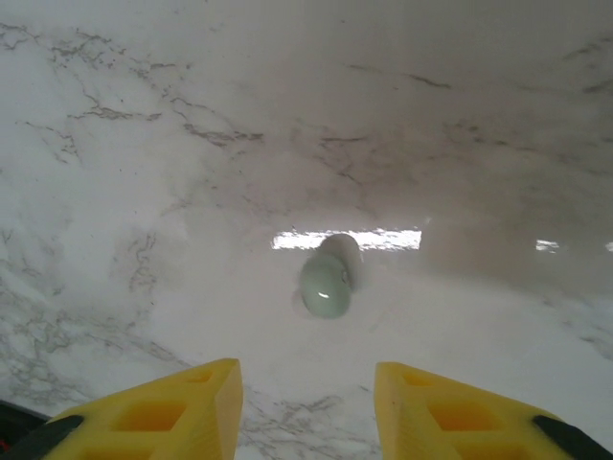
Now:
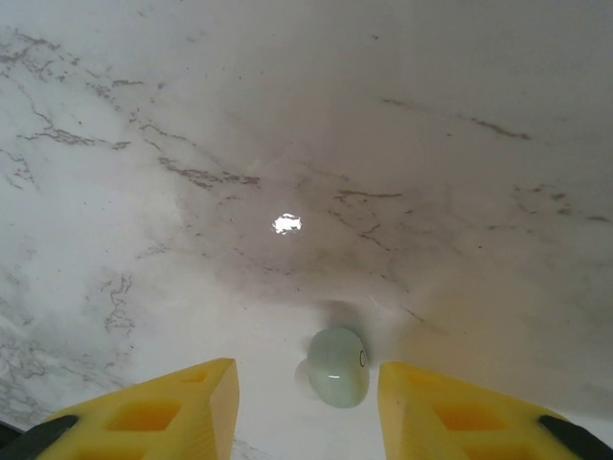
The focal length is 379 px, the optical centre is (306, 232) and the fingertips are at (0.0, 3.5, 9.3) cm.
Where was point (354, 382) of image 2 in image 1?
[339, 297]
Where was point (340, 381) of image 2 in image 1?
[328, 299]
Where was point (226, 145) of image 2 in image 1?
[237, 109]
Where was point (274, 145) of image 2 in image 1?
[273, 106]
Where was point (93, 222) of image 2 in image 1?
[126, 186]
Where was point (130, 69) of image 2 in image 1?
[165, 55]
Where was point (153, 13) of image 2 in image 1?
[184, 11]
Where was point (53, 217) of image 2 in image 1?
[91, 185]
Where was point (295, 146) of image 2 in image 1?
[288, 106]
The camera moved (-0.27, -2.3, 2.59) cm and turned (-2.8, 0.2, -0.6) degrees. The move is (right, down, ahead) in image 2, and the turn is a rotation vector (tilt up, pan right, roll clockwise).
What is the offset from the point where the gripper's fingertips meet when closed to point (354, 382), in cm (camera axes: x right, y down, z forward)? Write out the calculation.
Match in image 1: (339, 297)
Lens distortion: small
With the camera's turn undone = (339, 297) rotated by (2.8, -0.2, 0.6) degrees = (337, 278)
Shift in y = 278 − 382 = -104 px
Pixels from centre = 278 − 232 = 46 px
Depth = (focal length × move down − pixels from centre × move ahead) ÷ shift = (379 × (-2.3) − 46 × 2.59) ÷ (-104) = (-871.7 − 119.14) ÷ (-104) = -990.84 ÷ (-104) = 9.5 cm
Right of the camera = (x − centre x) × depth ÷ focal length = (354 − 306) × 9.5 ÷ 379 = 1.2 cm
Down from the camera = (y − centre y) × depth ÷ focal length = (382 − 232) × 9.5 ÷ 379 = 3.8 cm
Offset = (right, down, depth) − fingertips = (1.2, 3.8, 9.5) − (0.0, 3.5, 9.3) = (1.2, 0.3, 0.2) cm
Between the fingers? yes
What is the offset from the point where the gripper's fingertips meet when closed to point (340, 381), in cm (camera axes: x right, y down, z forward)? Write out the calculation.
Match in image 1: (328, 299)
Lens distortion: small
With the camera's turn undone = (328, 299) rotated by (2.8, -0.2, 0.6) degrees = (326, 280)
Shift in y = 280 − 381 = -101 px
Pixels from centre = 280 − 232 = 48 px
Depth = (focal length × move down − pixels from centre × move ahead) ÷ shift = (379 × (-2.3) − 48 × 2.59) ÷ (-101) = (-871.7 − 124.32) ÷ (-101) = -996.02 ÷ (-101) = 9.9 cm
Right of the camera = (x − centre x) × depth ÷ focal length = (340 − 306) × 9.9 ÷ 379 = 0.9 cm
Down from the camera = (y − centre y) × depth ÷ focal length = (381 − 232) × 9.9 ÷ 379 = 3.9 cm
Offset = (right, down, depth) − fingertips = (0.9, 3.9, 9.9) − (0.0, 3.5, 9.3) = (0.9, 0.4, 0.6) cm
Between the fingers? yes
